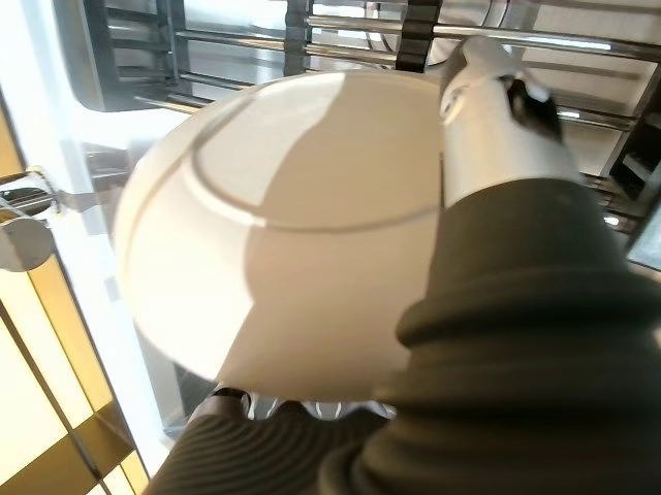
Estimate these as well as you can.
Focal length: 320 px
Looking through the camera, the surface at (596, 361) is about 44 mm away.
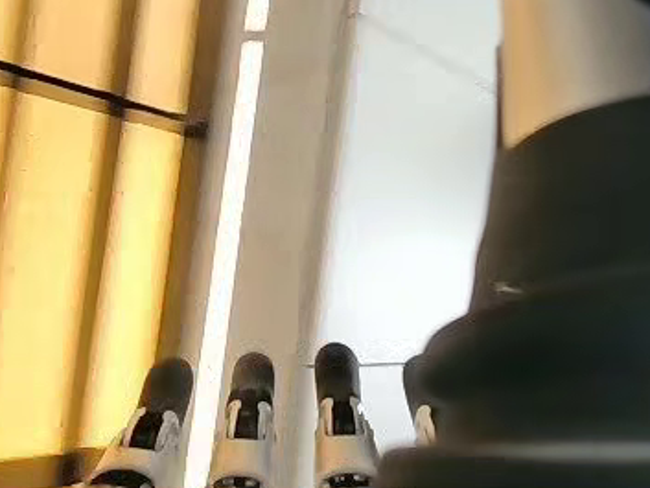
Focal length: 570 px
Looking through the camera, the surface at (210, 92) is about 928 mm away.
